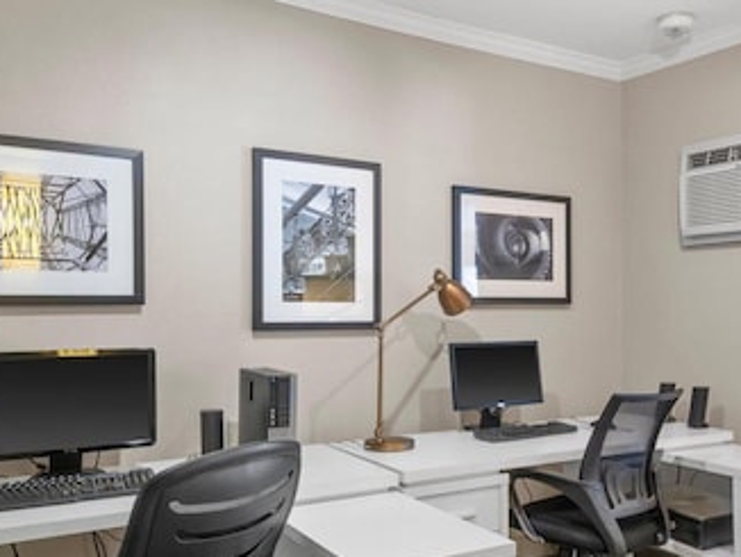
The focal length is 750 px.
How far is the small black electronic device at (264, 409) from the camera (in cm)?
252.9
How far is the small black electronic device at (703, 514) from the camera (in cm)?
312.5
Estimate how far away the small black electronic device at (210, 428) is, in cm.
252.7
